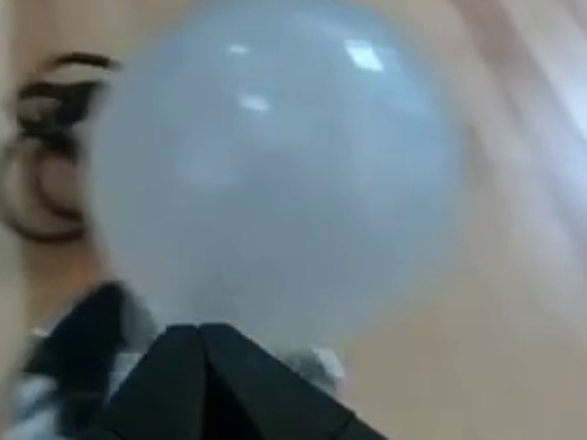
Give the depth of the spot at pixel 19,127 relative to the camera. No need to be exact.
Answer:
27 centimetres
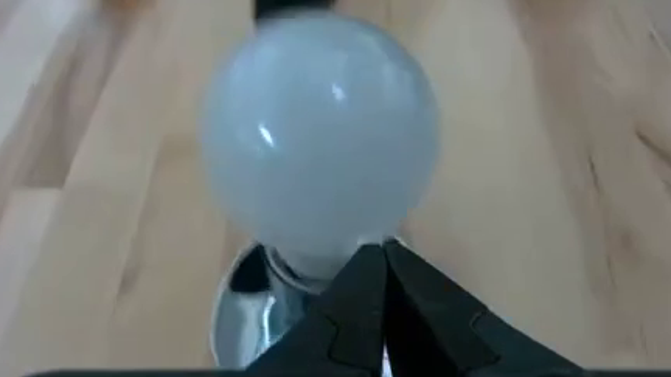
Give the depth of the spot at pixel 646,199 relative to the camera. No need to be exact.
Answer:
26 centimetres
